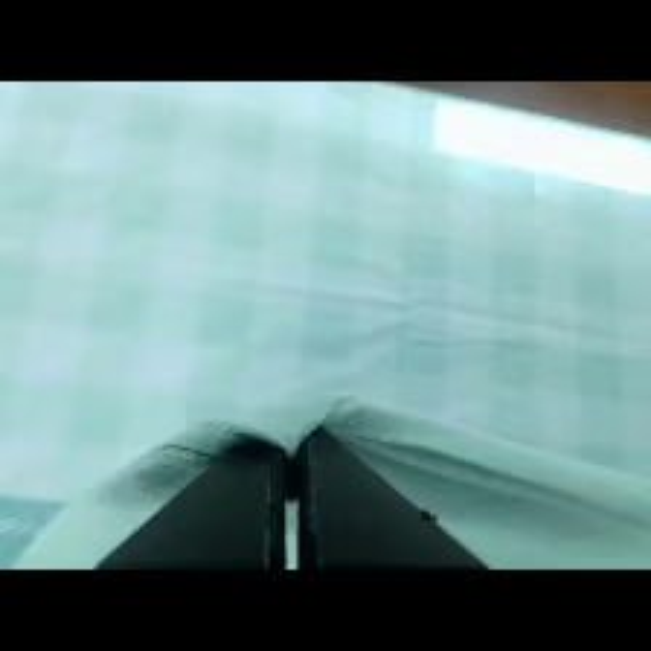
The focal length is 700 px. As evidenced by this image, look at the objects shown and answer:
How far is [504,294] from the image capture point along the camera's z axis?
56.8cm

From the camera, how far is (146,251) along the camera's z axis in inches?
20.29

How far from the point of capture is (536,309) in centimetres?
57.0

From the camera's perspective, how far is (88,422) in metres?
0.47

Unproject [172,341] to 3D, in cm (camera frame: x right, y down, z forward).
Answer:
(-9.3, 0.3, 49.9)

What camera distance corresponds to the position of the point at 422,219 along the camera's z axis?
1.879 ft

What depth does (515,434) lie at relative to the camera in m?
0.54

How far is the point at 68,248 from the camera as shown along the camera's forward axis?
0.50 meters

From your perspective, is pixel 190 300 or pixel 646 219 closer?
pixel 190 300

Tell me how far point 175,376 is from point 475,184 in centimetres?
30.1

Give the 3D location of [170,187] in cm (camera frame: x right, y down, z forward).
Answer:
(-10.2, -11.4, 53.3)

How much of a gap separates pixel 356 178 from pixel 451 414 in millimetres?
205

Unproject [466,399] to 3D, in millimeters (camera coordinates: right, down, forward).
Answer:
(125, 48, 535)

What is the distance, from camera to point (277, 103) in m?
0.58

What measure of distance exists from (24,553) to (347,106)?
1.384ft

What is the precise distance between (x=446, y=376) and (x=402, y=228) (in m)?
0.13

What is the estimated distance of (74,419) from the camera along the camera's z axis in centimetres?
47.0

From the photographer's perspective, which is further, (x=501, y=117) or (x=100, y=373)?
(x=501, y=117)

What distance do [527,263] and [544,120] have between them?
14.3 centimetres

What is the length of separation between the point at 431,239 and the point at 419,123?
0.11 m

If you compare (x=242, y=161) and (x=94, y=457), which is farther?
(x=242, y=161)
